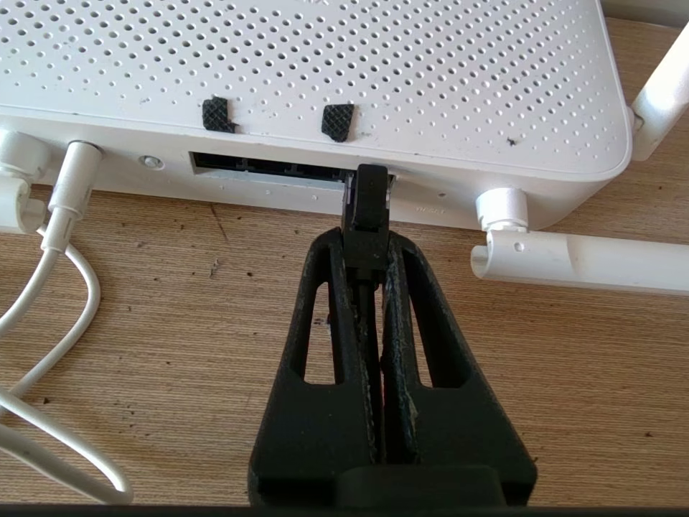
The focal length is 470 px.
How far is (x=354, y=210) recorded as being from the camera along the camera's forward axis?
122 millimetres

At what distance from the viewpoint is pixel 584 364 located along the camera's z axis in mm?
142

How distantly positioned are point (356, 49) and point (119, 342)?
0.106 meters

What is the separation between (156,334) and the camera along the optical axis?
131 millimetres

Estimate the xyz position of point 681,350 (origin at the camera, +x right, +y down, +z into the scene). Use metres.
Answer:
(0.103, 0.028, 0.147)

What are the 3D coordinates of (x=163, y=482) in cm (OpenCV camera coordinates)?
(-4.7, 5.7, 11.6)

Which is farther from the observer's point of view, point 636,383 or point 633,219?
point 633,219

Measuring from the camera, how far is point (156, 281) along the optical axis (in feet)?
0.450

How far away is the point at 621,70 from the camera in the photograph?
19.7cm

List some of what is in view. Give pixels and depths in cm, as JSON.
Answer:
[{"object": "router", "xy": [265, 64], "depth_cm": 12.8}]

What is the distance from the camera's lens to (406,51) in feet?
0.439

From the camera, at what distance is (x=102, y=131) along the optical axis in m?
0.116

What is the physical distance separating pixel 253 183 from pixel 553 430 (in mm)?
110

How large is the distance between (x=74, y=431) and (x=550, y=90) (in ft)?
0.525

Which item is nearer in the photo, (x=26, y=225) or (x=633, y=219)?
(x=26, y=225)

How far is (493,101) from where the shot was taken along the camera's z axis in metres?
0.131

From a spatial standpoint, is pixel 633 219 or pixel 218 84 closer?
pixel 218 84
